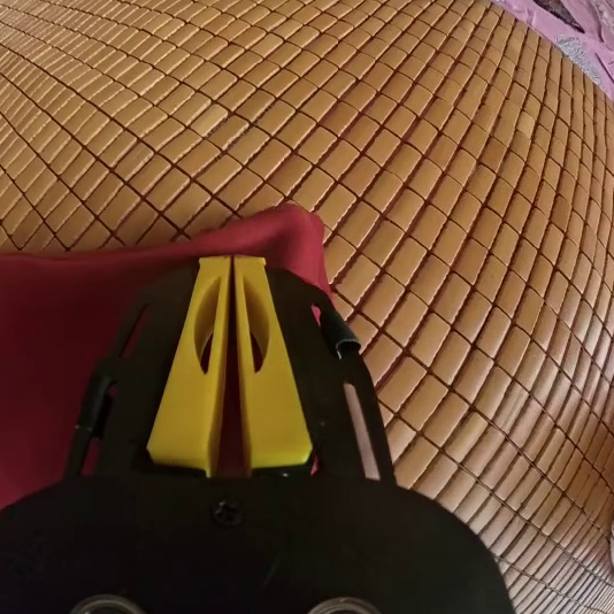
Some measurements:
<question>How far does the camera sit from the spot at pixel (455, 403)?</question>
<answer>About 23.6 cm from the camera.</answer>
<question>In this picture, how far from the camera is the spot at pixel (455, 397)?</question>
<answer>The depth is 23.6 cm.</answer>
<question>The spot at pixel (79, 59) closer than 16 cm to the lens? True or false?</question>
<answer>False.</answer>
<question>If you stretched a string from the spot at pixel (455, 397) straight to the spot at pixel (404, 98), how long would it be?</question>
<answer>About 27.5 cm.</answer>
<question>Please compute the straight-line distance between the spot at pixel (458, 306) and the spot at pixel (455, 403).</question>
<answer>The distance is about 7.3 cm.</answer>
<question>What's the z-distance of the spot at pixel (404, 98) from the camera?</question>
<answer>I'd say 27.9 cm.</answer>
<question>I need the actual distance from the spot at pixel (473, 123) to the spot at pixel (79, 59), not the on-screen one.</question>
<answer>Best guess: 46.1 cm.</answer>
